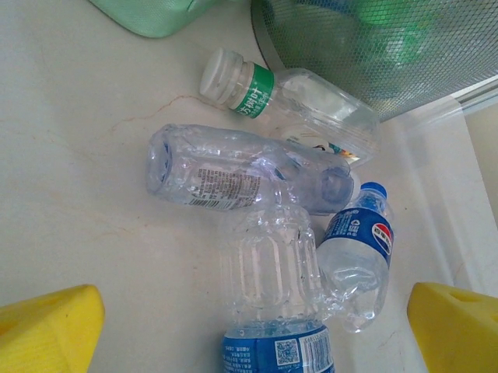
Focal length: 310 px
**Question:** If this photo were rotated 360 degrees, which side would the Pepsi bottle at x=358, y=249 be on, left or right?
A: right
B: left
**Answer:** A

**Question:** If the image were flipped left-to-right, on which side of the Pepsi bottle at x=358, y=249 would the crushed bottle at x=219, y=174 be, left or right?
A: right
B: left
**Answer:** A

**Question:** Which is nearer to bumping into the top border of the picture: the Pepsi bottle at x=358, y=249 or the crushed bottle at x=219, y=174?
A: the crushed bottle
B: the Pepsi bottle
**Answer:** A

